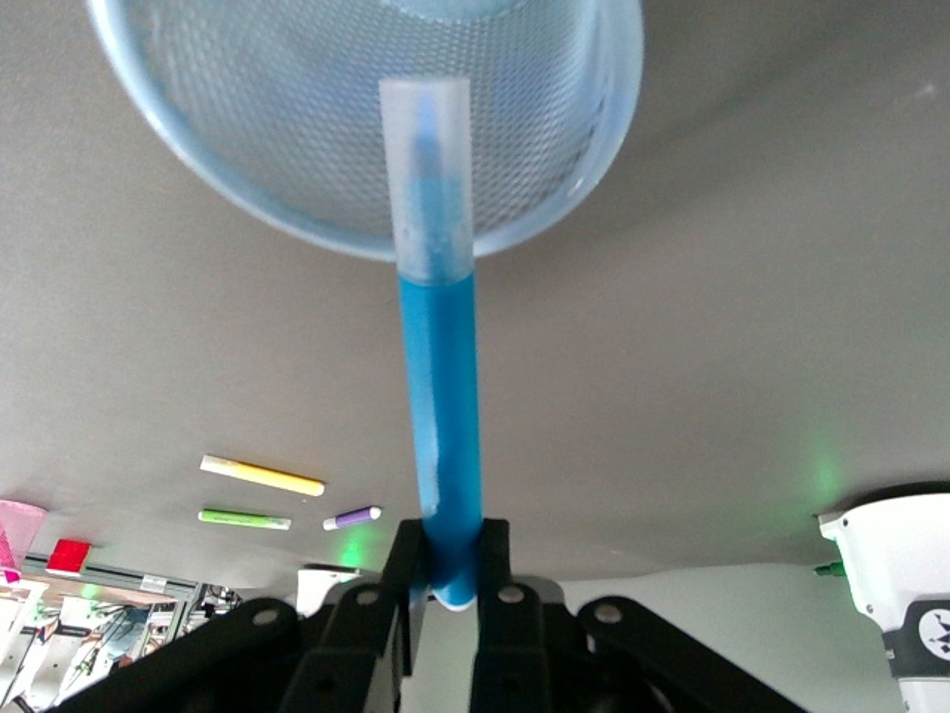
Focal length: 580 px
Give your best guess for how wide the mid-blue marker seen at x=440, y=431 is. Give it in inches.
Best guess: 0.6 inches.

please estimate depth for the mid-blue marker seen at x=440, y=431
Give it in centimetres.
Close to 13.3 centimetres.

